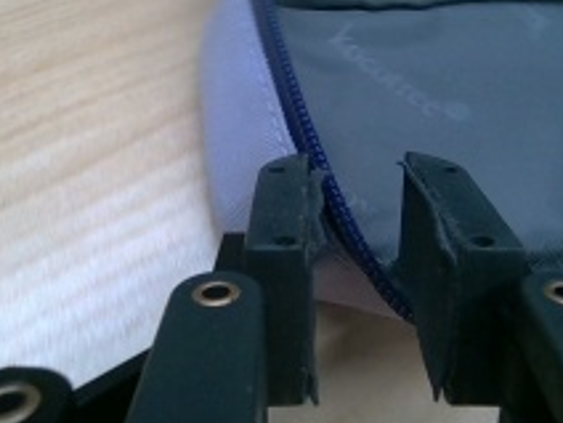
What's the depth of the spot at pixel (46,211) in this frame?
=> Depth: 14.0 cm.
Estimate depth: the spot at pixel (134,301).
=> Around 13.1 cm.
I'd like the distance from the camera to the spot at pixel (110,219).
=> About 14.0 cm.
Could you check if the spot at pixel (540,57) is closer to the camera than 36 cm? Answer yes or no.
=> Yes
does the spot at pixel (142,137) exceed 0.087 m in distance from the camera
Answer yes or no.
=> Yes
